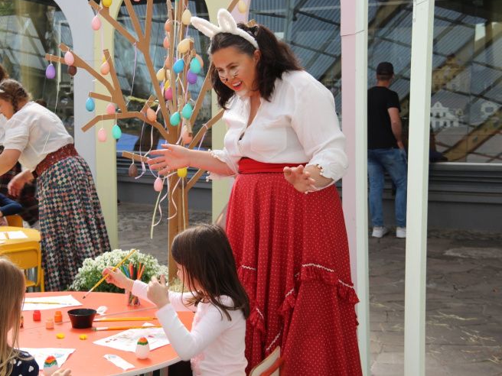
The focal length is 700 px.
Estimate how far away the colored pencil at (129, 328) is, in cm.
267.6
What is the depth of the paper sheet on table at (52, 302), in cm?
305.7
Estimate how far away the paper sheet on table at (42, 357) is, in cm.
238.9
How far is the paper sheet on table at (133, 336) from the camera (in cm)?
255.5
